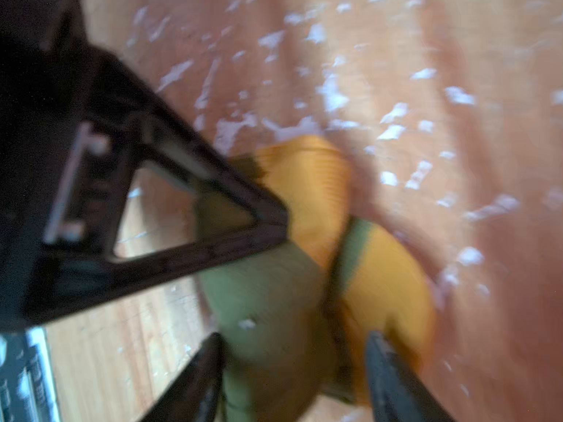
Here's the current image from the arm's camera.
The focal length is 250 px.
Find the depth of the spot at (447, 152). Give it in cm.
~11.5cm.

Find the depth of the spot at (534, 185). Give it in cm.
~10.8cm.

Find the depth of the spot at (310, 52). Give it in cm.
~13.0cm.

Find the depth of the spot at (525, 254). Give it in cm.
~10.9cm.

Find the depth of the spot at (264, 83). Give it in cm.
~13.6cm.

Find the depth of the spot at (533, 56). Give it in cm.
~10.7cm.

